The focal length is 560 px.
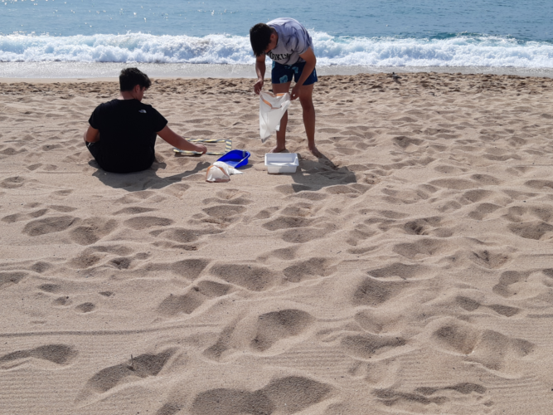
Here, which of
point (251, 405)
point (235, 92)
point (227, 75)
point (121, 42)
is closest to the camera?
point (251, 405)

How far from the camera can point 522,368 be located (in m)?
2.46

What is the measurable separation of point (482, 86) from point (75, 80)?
8338 mm

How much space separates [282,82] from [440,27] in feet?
58.5

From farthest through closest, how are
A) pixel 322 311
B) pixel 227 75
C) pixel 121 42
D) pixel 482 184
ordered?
pixel 121 42, pixel 227 75, pixel 482 184, pixel 322 311

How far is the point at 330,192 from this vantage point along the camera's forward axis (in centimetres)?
431

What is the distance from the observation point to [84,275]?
303 centimetres

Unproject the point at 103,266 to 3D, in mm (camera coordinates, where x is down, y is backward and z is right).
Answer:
(328, -3124, -976)

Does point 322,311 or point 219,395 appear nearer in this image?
point 219,395

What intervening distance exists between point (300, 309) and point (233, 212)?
50.6 inches

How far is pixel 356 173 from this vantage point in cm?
478

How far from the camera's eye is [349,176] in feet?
15.5

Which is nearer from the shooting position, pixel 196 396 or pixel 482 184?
pixel 196 396

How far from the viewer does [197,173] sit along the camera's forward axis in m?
4.70

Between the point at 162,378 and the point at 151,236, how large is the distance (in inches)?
53.4

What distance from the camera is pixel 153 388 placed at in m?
2.24

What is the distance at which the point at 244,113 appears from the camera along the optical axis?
23.1ft

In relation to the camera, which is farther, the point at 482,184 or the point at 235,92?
the point at 235,92

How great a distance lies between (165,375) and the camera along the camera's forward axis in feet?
7.60

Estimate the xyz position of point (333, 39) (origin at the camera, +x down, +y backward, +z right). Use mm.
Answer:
(-5384, -17853, 1823)

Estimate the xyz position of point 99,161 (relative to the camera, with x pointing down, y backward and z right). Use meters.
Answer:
(-0.39, -4.66, -1.51)

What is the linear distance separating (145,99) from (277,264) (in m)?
5.73

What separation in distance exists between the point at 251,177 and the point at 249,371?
8.11ft
